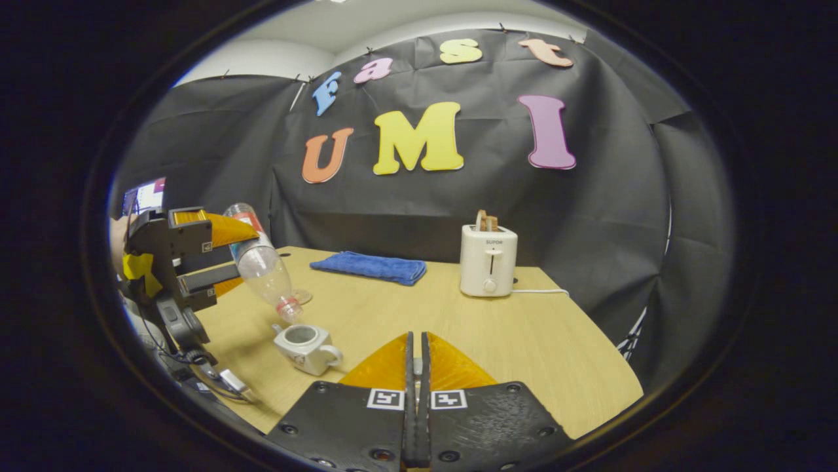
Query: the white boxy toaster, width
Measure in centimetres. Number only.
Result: 12.7
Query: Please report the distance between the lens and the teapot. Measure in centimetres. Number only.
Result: 17.6
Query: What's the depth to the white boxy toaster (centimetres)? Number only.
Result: 42.8
